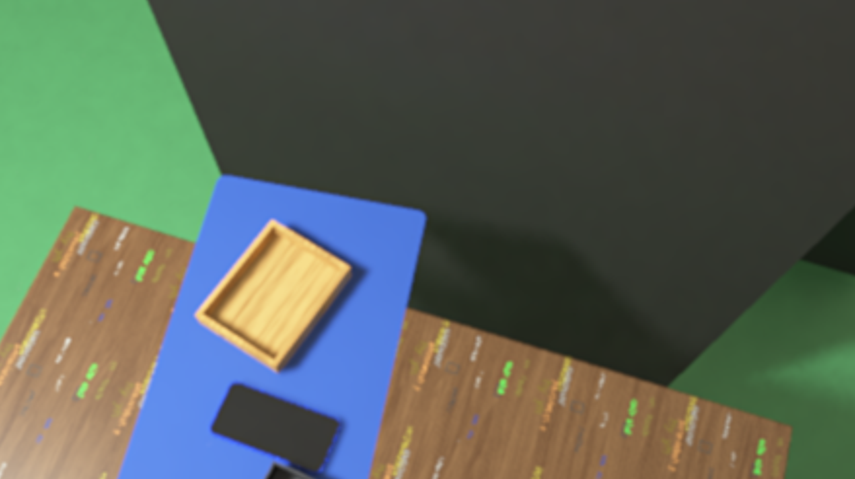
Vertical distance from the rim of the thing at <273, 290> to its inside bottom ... 0.023 meters
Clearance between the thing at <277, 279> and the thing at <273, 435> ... 0.028 meters
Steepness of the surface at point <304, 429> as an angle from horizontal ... 0 degrees
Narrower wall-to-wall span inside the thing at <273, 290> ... 0.115 meters
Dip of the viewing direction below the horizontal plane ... 64 degrees
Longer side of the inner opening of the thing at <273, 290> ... 0.151 meters
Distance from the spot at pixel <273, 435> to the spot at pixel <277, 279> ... 0.211 meters
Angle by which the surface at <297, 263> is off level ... 0 degrees
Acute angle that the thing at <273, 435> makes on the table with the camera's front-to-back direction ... 71 degrees
